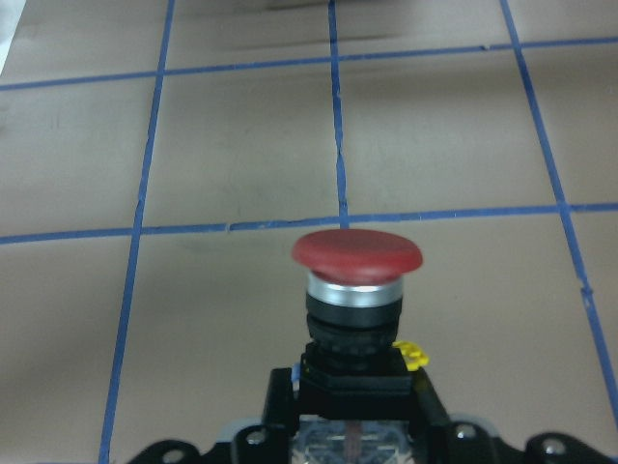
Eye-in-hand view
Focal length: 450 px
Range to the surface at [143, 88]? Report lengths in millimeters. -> 605 mm
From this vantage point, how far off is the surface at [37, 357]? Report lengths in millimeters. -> 464 mm
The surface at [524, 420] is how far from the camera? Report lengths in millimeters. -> 407 mm
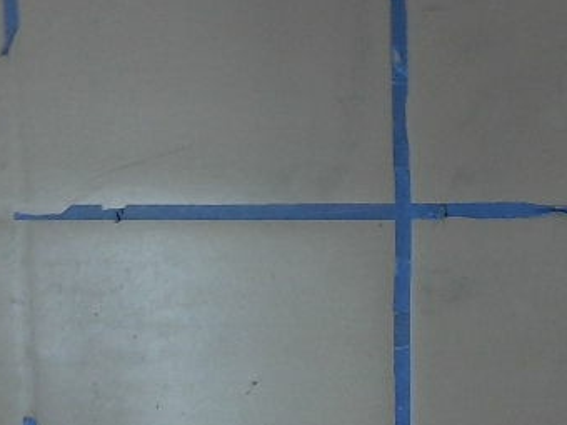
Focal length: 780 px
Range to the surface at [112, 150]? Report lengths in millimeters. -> 497 mm
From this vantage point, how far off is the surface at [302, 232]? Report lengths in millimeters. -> 480 mm
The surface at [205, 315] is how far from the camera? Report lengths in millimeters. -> 496 mm
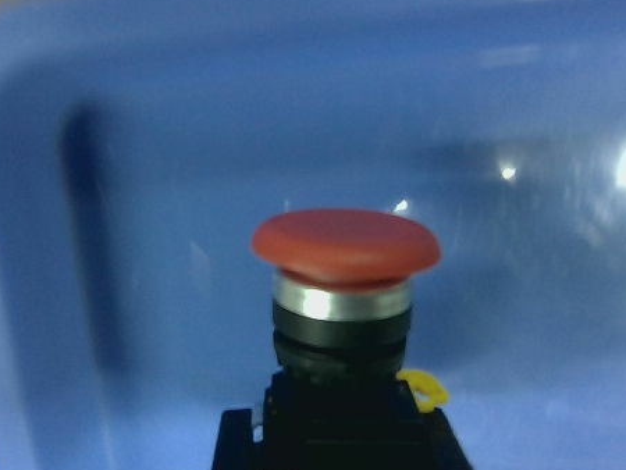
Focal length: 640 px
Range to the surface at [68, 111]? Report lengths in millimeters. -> 179 mm
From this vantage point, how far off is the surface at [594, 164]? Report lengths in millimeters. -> 190 mm
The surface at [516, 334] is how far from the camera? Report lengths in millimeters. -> 200 mm
